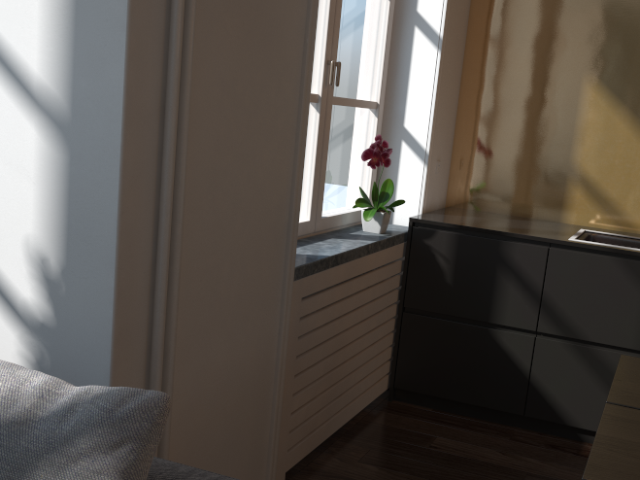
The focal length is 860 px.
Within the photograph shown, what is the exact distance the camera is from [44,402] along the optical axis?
5.02 feet

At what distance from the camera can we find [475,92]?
4.44m

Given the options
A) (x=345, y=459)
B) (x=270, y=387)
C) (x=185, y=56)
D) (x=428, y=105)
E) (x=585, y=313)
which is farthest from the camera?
(x=428, y=105)

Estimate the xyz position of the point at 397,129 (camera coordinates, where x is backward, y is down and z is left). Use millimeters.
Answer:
(-4138, -528, -374)

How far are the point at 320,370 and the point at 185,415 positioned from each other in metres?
0.94

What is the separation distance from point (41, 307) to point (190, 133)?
0.55 meters

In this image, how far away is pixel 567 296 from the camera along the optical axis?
367cm

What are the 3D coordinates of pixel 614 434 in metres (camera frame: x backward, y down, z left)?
(-1.93, 0.45, -0.68)

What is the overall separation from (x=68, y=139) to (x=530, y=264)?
2.31 metres

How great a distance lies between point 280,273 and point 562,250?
58.0 inches

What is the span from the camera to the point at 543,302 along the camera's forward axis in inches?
146

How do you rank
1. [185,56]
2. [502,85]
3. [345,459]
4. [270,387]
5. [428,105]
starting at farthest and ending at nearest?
1. [502,85]
2. [428,105]
3. [345,459]
4. [270,387]
5. [185,56]

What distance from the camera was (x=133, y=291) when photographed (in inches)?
80.3

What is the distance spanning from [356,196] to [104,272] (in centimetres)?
2088

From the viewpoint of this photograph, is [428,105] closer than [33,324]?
No

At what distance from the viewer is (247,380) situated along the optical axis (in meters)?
2.66

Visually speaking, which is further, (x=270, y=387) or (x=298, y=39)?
(x=270, y=387)

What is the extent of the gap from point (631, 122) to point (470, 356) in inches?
55.6

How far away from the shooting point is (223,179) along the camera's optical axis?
2.35 meters

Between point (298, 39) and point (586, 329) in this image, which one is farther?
point (586, 329)

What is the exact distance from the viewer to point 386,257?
147 inches

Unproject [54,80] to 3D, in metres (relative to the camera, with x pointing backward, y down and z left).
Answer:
(-1.97, -0.35, 0.59)

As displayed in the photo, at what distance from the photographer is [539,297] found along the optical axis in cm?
372
